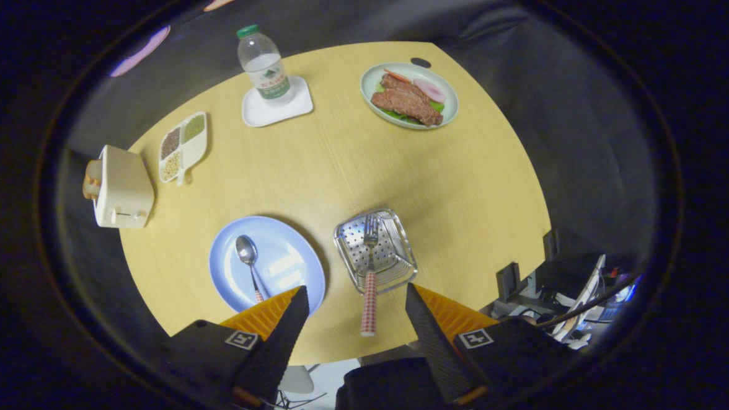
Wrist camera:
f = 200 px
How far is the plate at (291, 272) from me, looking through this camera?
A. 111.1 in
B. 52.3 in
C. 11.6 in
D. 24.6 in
C

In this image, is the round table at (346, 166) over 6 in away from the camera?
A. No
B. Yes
B

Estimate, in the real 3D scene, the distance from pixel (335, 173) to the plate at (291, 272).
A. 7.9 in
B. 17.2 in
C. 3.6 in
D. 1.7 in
A

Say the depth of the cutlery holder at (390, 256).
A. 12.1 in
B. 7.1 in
A

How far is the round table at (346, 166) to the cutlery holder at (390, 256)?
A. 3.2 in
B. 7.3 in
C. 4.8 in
B

